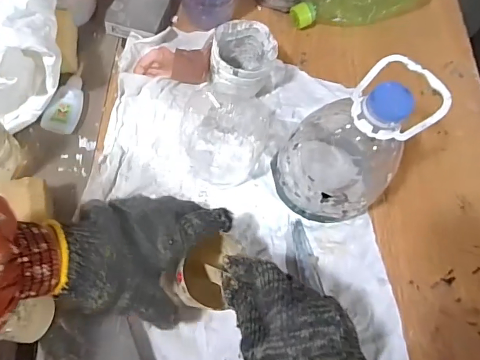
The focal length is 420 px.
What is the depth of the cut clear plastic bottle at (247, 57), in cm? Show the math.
Opposite edges: (243, 19), (243, 95)
Physical size ~ 8.8 cm
Size in pixels = 95 - 19 = 76 px
Distance = focal length * physical size / size in pixels = 420 * 8.8 / 76 = 48.6 cm
